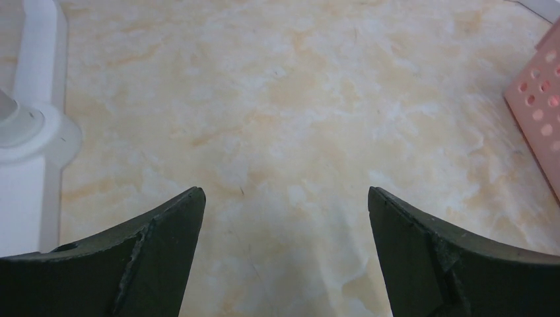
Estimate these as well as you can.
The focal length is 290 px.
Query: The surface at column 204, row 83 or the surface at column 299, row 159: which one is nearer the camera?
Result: surface at column 299, row 159
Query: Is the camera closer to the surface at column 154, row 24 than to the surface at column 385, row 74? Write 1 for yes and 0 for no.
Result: 0
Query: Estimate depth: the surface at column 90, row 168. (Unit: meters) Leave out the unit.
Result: 0.223
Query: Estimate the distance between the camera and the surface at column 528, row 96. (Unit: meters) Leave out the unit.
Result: 0.228
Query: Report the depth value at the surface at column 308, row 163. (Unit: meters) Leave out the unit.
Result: 0.225
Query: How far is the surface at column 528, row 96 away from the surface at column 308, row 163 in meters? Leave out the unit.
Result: 0.187
